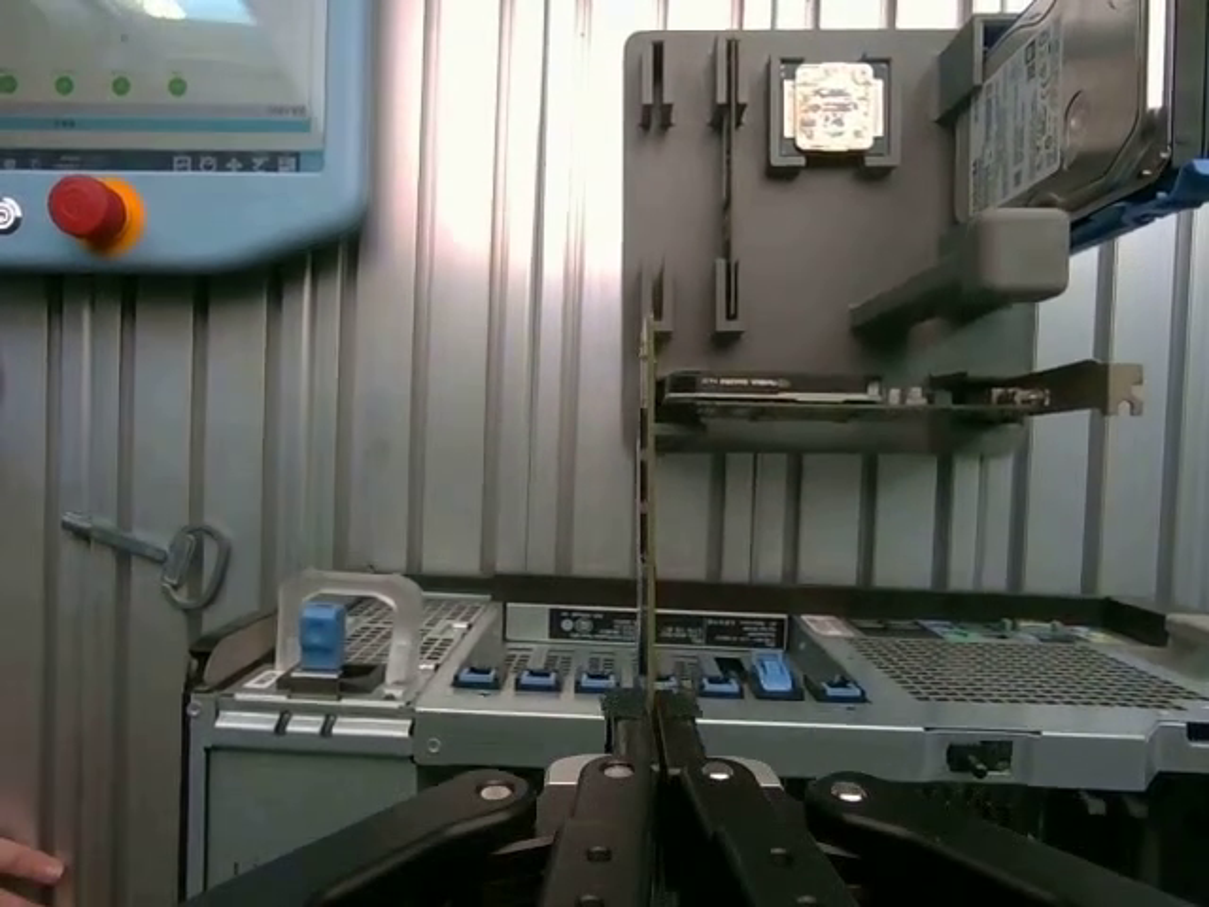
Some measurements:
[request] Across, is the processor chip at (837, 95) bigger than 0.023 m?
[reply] yes
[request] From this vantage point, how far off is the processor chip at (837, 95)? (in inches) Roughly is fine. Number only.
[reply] 14
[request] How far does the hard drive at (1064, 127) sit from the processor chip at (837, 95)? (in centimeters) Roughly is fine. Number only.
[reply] 12
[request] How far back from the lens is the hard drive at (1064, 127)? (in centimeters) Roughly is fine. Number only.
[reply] 28
